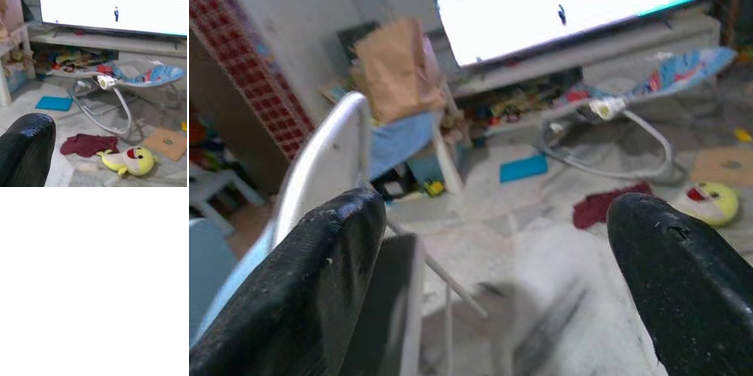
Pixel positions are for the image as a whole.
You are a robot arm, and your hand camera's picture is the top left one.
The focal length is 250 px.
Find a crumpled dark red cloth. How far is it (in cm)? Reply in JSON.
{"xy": [83, 144], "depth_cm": 123.4}
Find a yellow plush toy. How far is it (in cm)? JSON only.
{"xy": [130, 161], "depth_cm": 106.4}
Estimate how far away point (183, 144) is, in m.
1.277
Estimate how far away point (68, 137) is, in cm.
129.4
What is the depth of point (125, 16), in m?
1.738
